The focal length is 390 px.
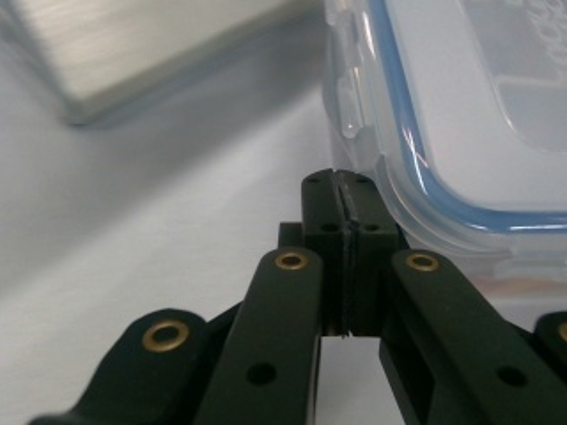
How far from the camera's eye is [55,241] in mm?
131

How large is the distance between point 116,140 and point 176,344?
11.3 cm

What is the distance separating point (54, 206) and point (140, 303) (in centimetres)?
4.8

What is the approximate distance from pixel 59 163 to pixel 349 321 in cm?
12.0

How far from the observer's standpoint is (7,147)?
14.6 centimetres

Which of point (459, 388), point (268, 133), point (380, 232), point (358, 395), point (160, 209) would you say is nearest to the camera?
point (459, 388)

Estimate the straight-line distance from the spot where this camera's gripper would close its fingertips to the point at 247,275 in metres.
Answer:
0.040

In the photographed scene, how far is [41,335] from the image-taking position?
0.117 metres

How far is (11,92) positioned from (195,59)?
7.2 cm

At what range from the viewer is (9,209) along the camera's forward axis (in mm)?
135

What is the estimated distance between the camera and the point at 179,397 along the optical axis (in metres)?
0.052

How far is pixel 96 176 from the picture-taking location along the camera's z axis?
0.143 metres

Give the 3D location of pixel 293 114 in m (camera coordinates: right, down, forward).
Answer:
(0.005, -0.043, 0.167)

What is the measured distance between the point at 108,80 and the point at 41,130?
32mm

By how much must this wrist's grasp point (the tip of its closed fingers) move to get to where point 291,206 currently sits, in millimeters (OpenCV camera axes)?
(-14, -4, 34)

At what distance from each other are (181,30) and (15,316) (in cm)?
12.2

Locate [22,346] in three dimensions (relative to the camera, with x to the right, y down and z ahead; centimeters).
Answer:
(-7.5, 3.9, 11.5)

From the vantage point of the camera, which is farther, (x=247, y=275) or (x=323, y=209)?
(x=247, y=275)

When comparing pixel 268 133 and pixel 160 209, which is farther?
pixel 268 133

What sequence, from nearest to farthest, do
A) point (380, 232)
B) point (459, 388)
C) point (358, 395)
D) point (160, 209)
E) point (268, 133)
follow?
point (459, 388) < point (380, 232) < point (358, 395) < point (160, 209) < point (268, 133)

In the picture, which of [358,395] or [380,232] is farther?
[358,395]

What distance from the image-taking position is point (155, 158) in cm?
14.9

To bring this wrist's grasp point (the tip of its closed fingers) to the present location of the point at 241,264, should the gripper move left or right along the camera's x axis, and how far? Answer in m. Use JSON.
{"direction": "left", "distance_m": 0.031}

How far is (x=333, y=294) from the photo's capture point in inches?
3.30

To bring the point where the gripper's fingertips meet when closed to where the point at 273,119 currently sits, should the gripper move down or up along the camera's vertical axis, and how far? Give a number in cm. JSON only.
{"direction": "up", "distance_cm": 4.2}

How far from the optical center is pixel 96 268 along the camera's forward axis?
12.8 centimetres

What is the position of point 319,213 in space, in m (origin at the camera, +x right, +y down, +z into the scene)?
(0.009, 0.000, 0.090)
